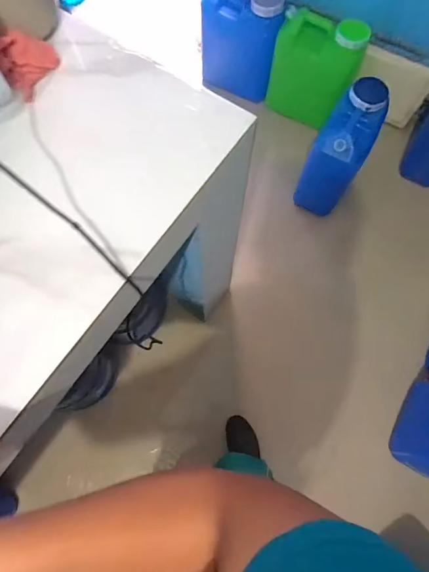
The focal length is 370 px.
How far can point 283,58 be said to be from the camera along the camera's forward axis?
1468 millimetres

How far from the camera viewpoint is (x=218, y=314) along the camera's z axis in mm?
1585

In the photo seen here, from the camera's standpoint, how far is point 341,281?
1.555 metres

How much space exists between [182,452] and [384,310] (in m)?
1.023

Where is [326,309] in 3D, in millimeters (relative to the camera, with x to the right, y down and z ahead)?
(479, 99, 1568)

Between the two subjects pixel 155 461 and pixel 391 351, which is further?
pixel 391 351

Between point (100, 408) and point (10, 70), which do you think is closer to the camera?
point (10, 70)

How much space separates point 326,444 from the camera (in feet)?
4.523

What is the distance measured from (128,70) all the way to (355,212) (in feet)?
3.724

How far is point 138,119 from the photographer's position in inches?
25.39

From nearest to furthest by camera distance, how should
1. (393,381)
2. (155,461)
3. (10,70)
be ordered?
(10,70)
(155,461)
(393,381)

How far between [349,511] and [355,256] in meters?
0.947

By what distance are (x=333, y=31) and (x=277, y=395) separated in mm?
1402

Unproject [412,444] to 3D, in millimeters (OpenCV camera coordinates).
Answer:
(624, 498, 1156)

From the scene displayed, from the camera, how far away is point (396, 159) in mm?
1646

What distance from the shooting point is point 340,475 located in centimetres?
131.7

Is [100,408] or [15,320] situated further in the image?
[100,408]

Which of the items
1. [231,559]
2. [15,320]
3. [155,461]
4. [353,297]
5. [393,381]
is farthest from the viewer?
[353,297]

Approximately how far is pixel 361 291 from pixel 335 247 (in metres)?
0.212

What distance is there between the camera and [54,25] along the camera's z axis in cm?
64.1

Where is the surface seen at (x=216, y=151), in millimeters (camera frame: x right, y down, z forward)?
(4, -244, 666)

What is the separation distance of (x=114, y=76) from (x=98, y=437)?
106.8cm

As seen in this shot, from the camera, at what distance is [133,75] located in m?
0.626
